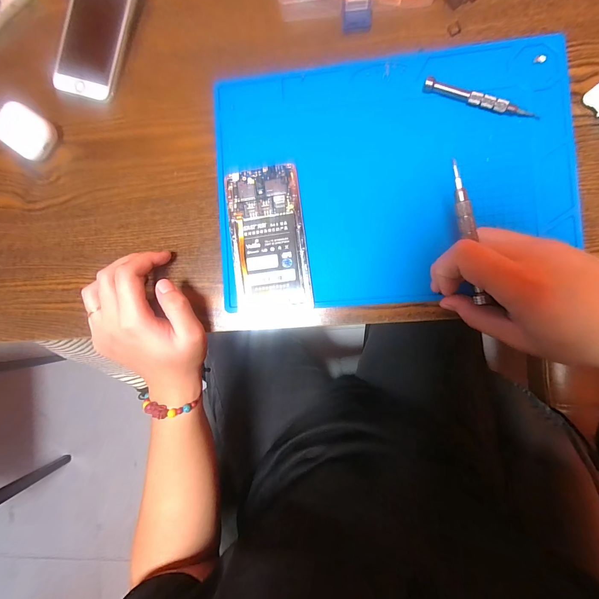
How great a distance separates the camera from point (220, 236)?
0.959ft

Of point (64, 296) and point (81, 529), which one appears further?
point (81, 529)

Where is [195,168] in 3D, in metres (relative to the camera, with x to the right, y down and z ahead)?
(-0.105, -0.132, 0.300)

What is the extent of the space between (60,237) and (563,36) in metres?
0.518

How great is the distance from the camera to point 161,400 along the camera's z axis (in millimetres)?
307

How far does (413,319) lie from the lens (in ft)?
0.899

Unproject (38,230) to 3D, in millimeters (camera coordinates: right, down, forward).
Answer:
(-278, -73, 316)

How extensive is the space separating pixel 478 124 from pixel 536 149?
0.179 feet

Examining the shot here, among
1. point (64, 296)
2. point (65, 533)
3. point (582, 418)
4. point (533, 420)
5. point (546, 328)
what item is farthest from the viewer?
point (65, 533)

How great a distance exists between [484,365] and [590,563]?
26.4 centimetres

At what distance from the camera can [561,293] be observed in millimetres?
179

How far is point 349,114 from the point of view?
0.283m

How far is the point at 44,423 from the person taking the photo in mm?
1111

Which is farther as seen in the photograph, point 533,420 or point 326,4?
point 533,420

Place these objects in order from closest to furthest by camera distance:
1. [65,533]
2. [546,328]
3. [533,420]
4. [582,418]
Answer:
[546,328]
[533,420]
[582,418]
[65,533]

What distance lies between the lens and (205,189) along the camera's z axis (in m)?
0.297

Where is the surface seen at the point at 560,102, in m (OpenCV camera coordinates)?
(0.230, -0.174, 0.263)

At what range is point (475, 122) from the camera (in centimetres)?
26.7

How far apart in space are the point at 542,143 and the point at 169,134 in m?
0.352

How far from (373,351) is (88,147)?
518 mm

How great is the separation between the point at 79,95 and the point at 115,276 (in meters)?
0.207

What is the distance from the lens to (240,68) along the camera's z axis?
293 mm

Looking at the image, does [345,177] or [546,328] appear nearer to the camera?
[546,328]
